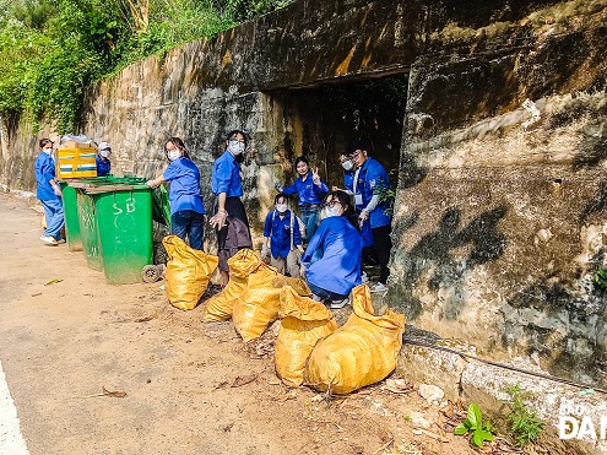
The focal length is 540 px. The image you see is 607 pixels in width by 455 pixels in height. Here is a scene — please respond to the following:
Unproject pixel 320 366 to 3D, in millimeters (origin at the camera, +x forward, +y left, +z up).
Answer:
(3371, -106, -861)

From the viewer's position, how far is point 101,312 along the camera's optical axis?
544 centimetres

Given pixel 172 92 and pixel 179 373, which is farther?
pixel 172 92

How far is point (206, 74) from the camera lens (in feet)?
23.8

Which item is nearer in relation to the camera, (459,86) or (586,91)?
(586,91)

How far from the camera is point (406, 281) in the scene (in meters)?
4.17

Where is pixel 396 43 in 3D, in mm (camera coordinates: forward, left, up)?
(4378, -751, 1482)

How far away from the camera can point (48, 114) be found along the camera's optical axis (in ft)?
50.1

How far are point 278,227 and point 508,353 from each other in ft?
10.1

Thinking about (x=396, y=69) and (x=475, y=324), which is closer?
(x=475, y=324)

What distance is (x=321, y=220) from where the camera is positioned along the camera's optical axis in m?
5.29

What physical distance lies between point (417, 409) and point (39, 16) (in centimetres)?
3006

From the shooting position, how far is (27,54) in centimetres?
2009

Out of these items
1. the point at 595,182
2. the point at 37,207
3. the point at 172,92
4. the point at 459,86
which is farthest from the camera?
the point at 37,207

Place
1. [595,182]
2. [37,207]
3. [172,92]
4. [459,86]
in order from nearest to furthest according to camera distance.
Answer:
[595,182] < [459,86] < [172,92] < [37,207]

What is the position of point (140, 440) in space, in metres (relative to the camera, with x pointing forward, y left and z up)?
(3.10, 0.93, -1.22)

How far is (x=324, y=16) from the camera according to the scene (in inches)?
207

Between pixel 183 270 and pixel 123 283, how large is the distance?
4.49ft

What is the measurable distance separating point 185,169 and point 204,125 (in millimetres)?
1481

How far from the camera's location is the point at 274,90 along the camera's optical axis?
20.2 ft

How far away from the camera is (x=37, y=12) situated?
2711 centimetres

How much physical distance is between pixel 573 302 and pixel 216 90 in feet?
17.0

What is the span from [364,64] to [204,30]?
395cm
